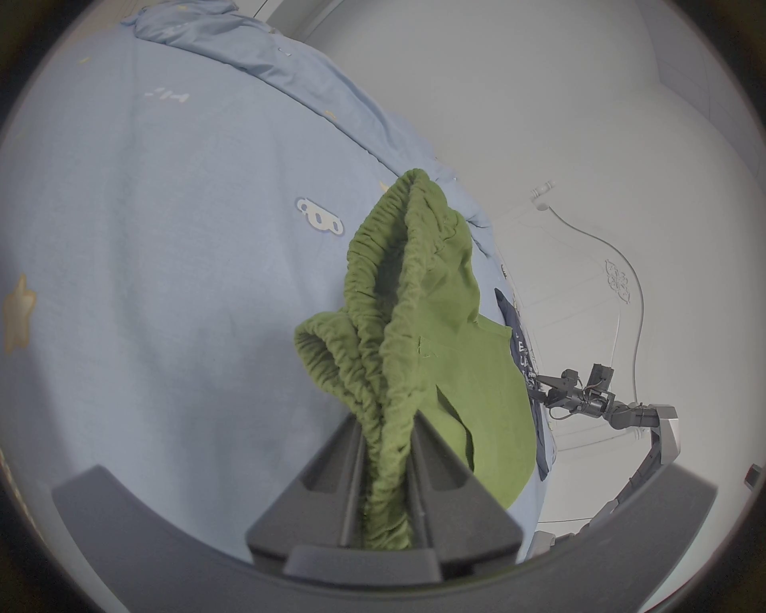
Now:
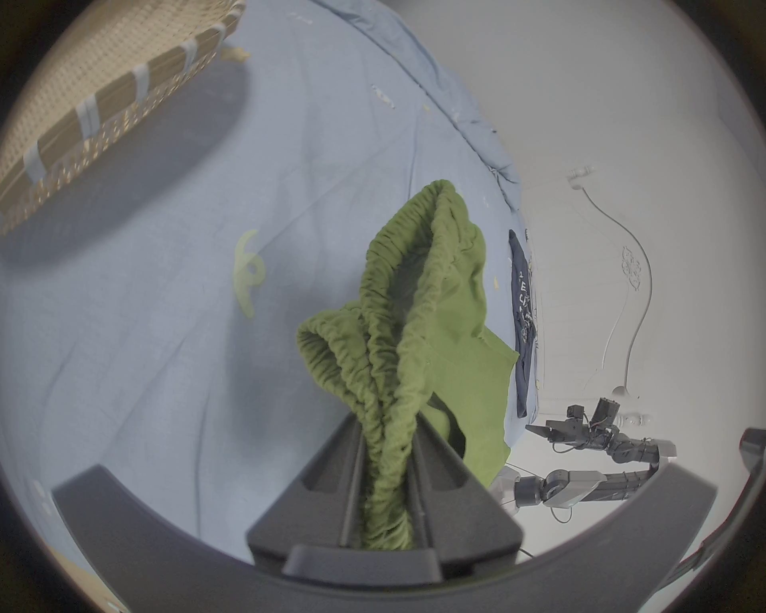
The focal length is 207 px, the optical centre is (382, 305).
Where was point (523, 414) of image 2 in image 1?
[545, 475]
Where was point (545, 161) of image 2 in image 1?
[505, 187]
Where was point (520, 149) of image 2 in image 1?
[475, 178]
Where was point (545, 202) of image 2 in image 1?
[514, 232]
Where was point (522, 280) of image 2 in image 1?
[519, 341]
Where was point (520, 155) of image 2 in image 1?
[476, 185]
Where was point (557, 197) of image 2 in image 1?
[526, 223]
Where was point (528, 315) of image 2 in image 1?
[531, 373]
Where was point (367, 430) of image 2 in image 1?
on the gripper
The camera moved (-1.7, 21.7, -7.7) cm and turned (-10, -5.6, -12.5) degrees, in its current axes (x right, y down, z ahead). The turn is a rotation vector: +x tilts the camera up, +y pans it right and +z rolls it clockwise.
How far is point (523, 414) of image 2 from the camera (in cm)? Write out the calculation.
In image 1: (545, 475)
Lens distortion: too large to triangulate
Depth: about 57.0 cm
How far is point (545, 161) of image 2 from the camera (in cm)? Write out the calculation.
In image 1: (505, 187)
Lens distortion: too large to triangulate
Depth: about 101.0 cm
